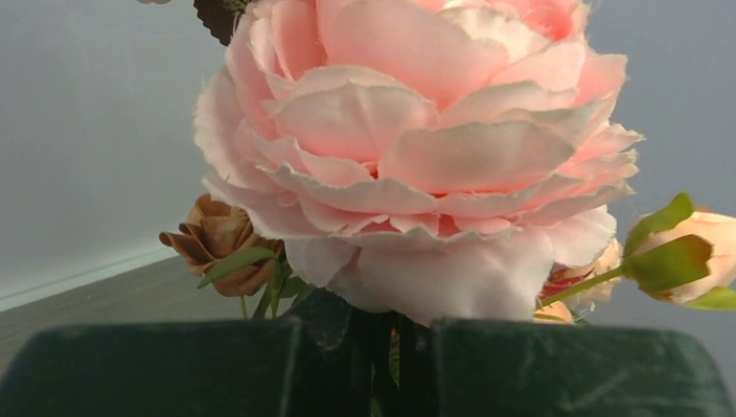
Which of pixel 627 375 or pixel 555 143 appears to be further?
pixel 555 143

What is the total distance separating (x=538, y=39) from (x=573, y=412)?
64 millimetres

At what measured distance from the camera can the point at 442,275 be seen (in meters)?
0.072

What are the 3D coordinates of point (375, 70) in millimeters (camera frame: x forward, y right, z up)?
(71, 1, 22)

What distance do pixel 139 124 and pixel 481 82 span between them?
1.731ft

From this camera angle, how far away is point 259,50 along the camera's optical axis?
7.5cm

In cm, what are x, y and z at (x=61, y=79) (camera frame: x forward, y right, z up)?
(43.0, -28.6, 12.0)

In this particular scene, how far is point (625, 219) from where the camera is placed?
547mm

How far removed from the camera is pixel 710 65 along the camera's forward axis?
1.471 ft

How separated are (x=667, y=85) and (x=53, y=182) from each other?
67.9 centimetres

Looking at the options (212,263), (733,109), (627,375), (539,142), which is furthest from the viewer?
(733,109)

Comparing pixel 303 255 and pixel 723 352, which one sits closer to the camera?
pixel 303 255

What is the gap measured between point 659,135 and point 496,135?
0.542m

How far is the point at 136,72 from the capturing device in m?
0.471

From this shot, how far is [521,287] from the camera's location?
0.070m

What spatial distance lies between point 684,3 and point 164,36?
1.782 feet

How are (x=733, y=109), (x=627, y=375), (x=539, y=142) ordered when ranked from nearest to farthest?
(x=627, y=375) < (x=539, y=142) < (x=733, y=109)

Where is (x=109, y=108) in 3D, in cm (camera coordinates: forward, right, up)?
(47.9, -26.9, 10.5)

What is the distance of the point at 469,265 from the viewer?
0.071 meters

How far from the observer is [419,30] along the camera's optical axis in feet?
0.226

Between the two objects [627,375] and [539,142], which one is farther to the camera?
[539,142]

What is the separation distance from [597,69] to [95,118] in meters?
0.518

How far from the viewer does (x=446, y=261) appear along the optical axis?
0.072 m
